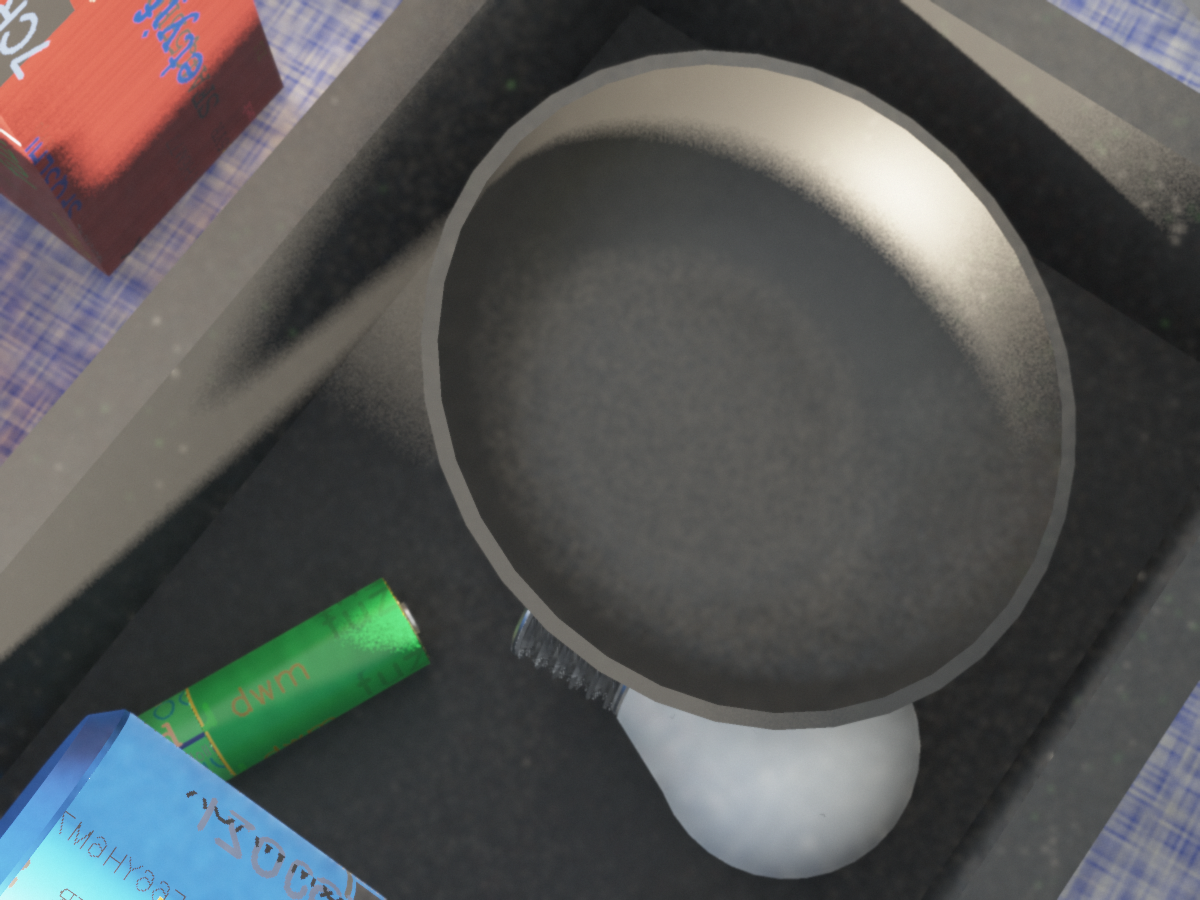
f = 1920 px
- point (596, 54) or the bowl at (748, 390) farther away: point (596, 54)
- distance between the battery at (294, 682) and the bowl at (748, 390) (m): 0.111
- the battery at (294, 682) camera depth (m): 0.396
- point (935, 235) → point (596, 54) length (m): 0.114
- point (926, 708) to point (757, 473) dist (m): 0.071
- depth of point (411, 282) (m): 0.445
